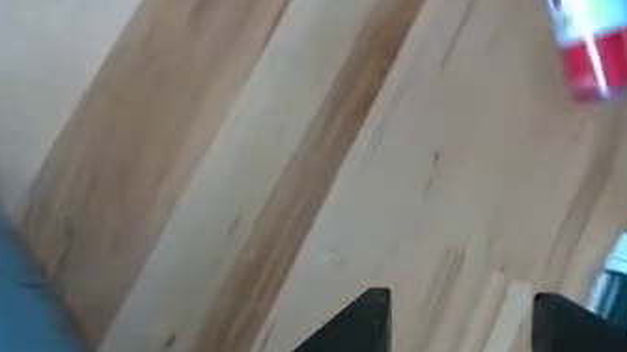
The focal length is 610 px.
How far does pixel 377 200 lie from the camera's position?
8.76 inches

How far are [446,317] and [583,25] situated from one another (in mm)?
115

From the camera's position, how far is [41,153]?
8.51 inches

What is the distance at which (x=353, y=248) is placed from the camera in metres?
0.22

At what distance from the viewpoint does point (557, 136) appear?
23.2 cm

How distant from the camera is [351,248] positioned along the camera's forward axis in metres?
0.22

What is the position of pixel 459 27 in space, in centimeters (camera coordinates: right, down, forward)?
(5.8, -5.9, 23.6)

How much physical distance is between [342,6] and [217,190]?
0.08 metres

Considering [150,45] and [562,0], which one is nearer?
[562,0]

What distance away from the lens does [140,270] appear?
0.21 metres

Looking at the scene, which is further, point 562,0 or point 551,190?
point 551,190

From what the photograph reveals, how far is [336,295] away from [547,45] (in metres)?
0.13

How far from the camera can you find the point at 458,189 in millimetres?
226

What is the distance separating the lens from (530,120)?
0.23 metres

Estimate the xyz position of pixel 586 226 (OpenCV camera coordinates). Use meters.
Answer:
(0.109, 0.020, 0.227)

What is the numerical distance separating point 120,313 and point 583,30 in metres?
0.18

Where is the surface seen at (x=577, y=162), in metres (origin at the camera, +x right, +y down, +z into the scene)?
(0.106, -0.006, 0.231)

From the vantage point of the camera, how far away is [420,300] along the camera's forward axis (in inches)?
8.57

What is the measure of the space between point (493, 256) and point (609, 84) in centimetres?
7.5

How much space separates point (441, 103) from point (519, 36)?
1.77 inches
